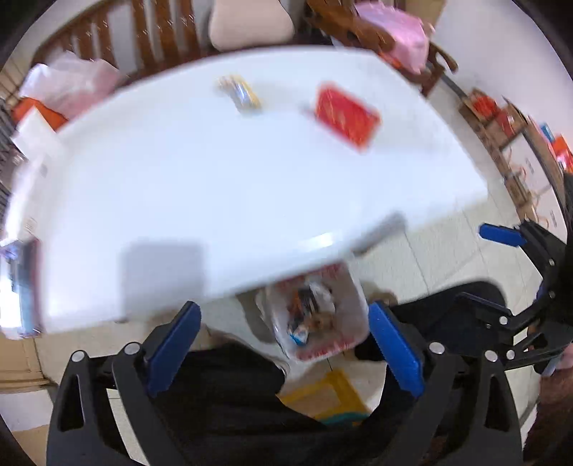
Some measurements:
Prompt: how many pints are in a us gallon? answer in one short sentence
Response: there are 8 pints in a us gallon.

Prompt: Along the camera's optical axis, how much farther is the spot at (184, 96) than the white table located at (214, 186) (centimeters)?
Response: Depth-wise, the spot at (184, 96) exceeds the white table located at (214, 186) by 5.7 centimetres.

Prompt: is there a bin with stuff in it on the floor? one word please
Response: yes

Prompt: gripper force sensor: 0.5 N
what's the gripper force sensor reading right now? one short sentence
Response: the gripper force sensor reads 0.5 N.

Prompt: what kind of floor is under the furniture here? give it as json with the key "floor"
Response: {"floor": "light tiles"}

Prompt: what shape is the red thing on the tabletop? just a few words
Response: a rectangular block

